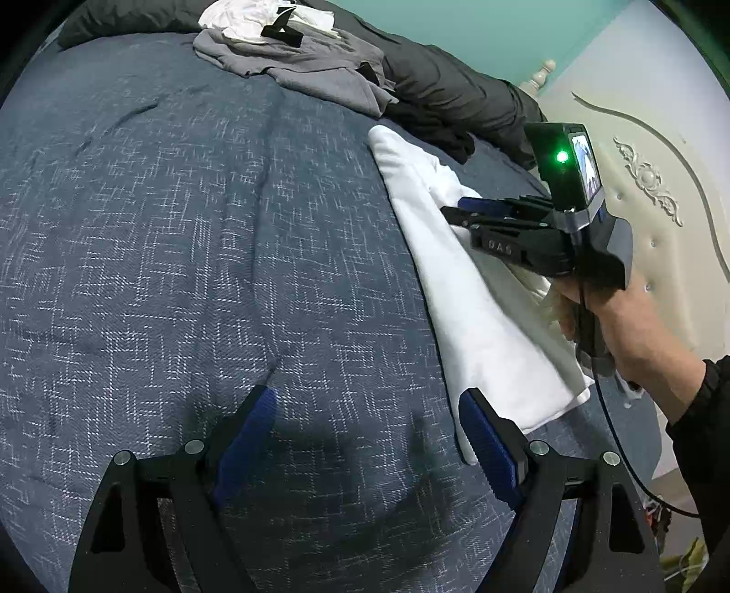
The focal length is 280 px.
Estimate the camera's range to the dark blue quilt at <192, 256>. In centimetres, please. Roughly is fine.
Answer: 13
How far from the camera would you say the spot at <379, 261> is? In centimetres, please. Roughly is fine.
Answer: 20
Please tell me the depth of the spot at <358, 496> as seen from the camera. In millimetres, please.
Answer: 118
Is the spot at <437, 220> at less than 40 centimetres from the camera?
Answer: yes
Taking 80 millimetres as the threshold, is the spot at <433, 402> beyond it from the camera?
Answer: yes
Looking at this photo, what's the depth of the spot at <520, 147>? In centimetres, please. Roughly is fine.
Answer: 79
